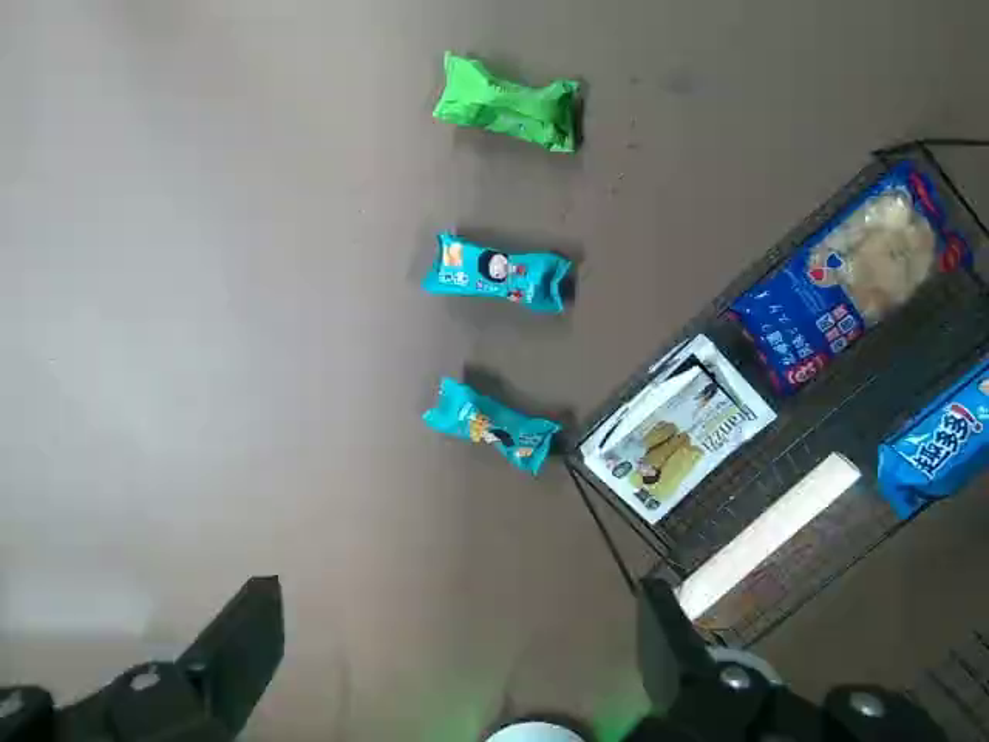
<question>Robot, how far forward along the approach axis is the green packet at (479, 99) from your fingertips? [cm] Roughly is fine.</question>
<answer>37</answer>
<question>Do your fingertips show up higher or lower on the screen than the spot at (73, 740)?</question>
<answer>higher</answer>
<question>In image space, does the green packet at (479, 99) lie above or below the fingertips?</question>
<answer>above</answer>
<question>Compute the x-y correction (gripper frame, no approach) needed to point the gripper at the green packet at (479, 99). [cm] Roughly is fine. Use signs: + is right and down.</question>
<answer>[-1, -24]</answer>
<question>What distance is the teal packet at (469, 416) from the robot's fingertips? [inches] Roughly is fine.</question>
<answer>16</answer>
